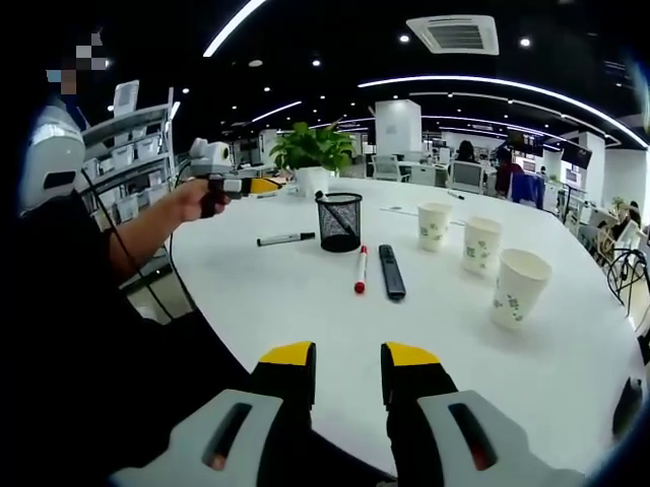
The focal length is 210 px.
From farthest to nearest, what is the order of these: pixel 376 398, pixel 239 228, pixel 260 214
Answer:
pixel 260 214
pixel 239 228
pixel 376 398

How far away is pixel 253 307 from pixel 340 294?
0.121 metres

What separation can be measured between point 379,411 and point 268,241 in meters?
0.402

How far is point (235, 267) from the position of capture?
369 millimetres

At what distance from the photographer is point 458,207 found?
2.276 feet

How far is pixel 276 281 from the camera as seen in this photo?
1.061 feet

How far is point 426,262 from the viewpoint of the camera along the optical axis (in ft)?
1.167

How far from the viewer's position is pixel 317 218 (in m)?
0.613

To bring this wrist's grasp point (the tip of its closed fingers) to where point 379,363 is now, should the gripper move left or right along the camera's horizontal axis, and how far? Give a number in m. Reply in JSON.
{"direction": "right", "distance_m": 0.027}

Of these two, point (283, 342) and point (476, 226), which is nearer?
point (283, 342)

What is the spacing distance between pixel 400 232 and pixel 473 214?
33.9cm

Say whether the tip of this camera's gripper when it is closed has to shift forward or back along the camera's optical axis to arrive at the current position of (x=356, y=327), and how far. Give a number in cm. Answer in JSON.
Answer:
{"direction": "forward", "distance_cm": 10.4}

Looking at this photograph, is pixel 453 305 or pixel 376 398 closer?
pixel 376 398

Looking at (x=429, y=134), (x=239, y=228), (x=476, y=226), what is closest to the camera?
(x=476, y=226)

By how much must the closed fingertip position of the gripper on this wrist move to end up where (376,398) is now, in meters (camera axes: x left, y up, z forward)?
(-0.020, -0.073, 0.021)

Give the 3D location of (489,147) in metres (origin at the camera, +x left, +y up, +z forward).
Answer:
(-4.430, 2.985, 4.699)

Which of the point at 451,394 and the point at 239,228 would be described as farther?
the point at 239,228

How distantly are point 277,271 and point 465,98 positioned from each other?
21.243ft

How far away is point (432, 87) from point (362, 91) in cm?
181.2

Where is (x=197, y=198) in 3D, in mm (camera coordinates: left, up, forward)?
(270, 94, 334)

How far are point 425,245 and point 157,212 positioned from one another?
53.1 cm

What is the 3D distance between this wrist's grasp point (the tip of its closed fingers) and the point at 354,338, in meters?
0.098

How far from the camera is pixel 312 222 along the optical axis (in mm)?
577

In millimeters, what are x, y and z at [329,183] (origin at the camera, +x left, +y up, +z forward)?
(62, 392, 1254)

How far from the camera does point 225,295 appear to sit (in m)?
0.289

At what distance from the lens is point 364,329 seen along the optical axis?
22.7 centimetres

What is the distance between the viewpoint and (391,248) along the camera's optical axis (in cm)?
38.2
